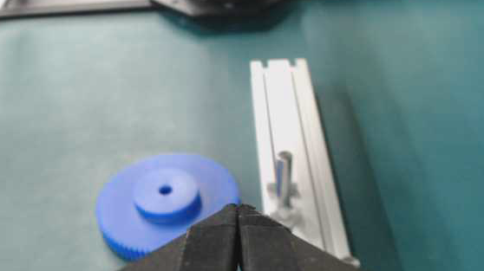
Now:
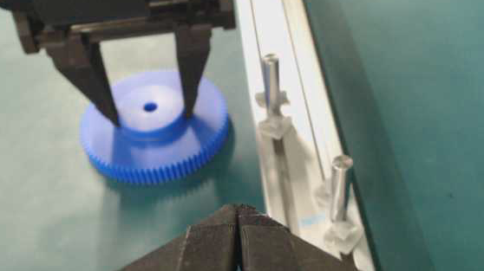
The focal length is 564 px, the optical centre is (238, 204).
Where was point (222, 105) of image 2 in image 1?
[234, 189]
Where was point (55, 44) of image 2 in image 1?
moved
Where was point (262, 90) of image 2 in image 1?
[274, 182]
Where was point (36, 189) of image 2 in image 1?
[50, 263]
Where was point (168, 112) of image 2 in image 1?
[182, 195]
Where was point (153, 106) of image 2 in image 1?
[168, 189]
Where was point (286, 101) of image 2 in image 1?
[297, 194]
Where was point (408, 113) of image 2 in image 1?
[412, 210]
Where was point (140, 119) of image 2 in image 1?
[154, 201]
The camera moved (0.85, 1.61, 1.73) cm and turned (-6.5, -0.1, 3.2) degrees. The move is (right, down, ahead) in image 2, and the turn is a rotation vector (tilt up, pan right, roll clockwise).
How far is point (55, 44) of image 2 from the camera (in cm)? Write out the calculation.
Match in image 1: it moved, so can't triangulate
Estimated depth: about 34.9 cm
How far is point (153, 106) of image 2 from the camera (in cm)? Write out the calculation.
Match in image 1: (168, 189)
Lens distortion: small
Without the rotation = (168, 189) rotated by (6.5, 0.1, -3.2) degrees = (166, 129)
Disparity in y = 129 - 106 = 23 px
Pixels from centre = 129 - 204 = -75 px
Depth = (focal length * move down - pixels from centre * move ahead) / disparity = (564 * 1.61 - (-75) * 1.73) / 23 = (908.04 - (-129.75)) / 23 = 1037.79 / 23 = 45.1 cm
